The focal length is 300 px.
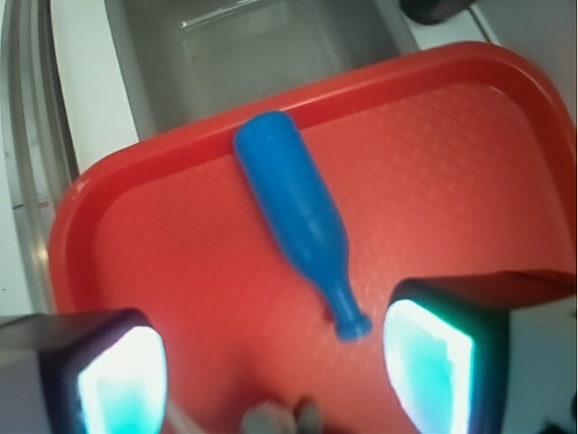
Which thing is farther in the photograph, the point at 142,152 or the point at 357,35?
the point at 357,35

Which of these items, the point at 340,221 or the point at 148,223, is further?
the point at 148,223

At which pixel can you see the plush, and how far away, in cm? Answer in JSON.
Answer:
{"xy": [275, 418], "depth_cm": 10.5}

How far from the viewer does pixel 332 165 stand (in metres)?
0.164

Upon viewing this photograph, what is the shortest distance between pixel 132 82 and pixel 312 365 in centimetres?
19.9

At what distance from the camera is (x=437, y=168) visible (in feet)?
0.526

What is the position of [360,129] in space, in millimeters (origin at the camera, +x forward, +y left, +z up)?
(165, -48, 51)

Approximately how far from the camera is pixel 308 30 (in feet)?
0.648

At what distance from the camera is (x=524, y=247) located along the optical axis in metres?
0.152

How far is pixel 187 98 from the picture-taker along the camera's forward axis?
0.201 metres

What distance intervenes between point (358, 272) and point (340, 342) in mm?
37

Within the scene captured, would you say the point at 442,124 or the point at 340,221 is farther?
the point at 442,124

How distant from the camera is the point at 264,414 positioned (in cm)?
10.3

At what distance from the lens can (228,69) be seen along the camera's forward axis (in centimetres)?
20.2

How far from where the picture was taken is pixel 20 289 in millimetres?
166

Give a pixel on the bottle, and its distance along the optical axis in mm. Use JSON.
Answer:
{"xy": [298, 212], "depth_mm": 135}

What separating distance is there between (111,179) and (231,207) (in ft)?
0.224

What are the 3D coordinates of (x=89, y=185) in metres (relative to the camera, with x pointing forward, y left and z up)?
(0.159, 0.101, 0.019)

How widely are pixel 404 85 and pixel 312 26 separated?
0.269 feet
